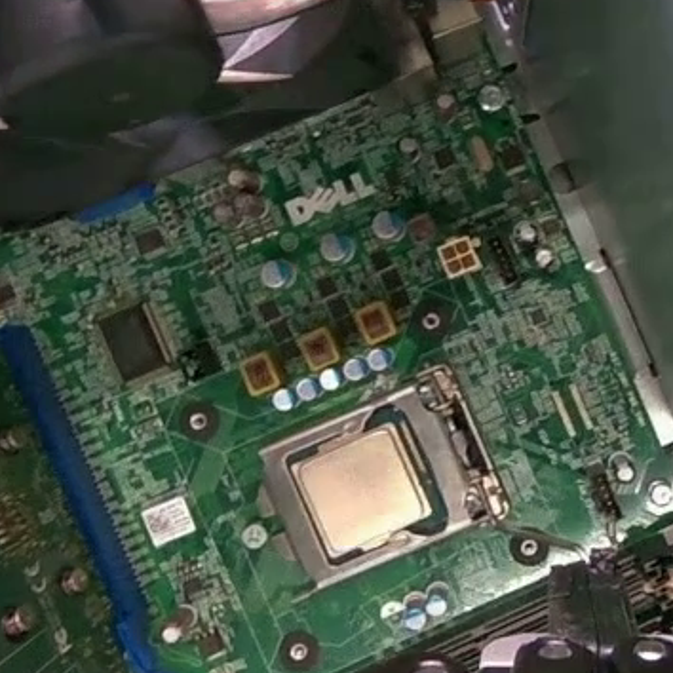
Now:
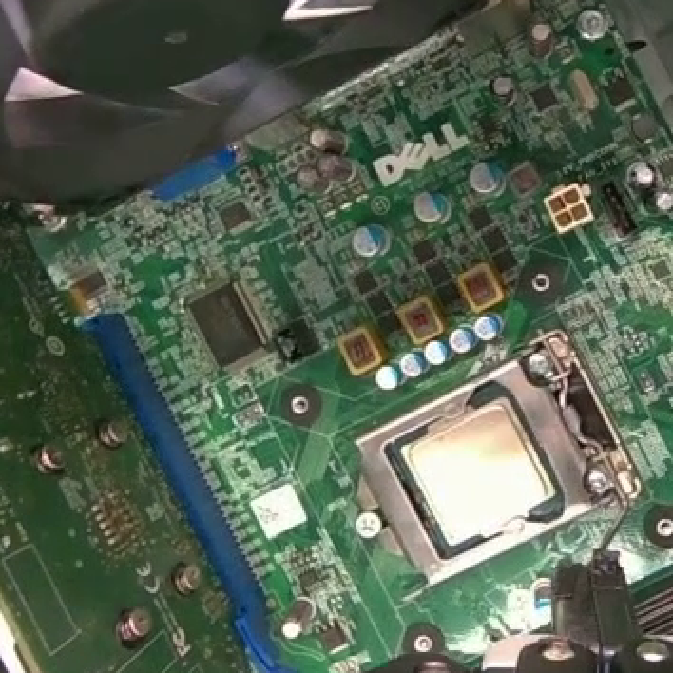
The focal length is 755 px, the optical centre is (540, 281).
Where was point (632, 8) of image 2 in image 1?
[528, 86]
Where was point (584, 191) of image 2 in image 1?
[474, 242]
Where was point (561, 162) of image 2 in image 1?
[456, 216]
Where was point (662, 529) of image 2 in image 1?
[526, 549]
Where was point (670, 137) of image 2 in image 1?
[553, 201]
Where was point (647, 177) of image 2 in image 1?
[529, 235]
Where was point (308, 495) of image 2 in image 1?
[199, 507]
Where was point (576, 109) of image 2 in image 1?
[473, 170]
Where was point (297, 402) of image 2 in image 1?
[196, 418]
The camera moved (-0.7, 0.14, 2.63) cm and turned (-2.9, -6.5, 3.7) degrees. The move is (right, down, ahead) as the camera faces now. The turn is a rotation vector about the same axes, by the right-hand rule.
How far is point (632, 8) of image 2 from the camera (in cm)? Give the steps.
Match in image 1: (528, 86)
Lens distortion: small
With the camera's turn undone = (528, 86) rotated by (2.9, 6.5, -3.7) degrees = (600, 42)
Shift in y = 42 - 8 = 34 px
Pixels from centre = 42 - 281 = -239 px
Depth = (focal length * move down - pixels from centre * move ahead) / shift = (755 * 0.14 - (-239) * 2.63) / 34 = (105.7 - (-628.57)) / 34 = 734.27 / 34 = 21.6 cm
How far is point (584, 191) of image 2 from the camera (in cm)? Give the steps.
Match in image 1: (474, 242)
Lens distortion: small
With the camera's turn undone = (474, 242) rotated by (2.9, 6.5, -3.7) degrees = (556, 205)
Shift in x = 556 - 584 = -28 px
Pixels from centre = 556 - 540 = 16 px
Depth = (focal length * move right - pixels from centre * move ahead) / shift = (755 * (-0.7) - 16 * 2.63) / (-28) = (-528.5 - 42.08) / (-28) = -570.58 / (-28) = 20.4 cm
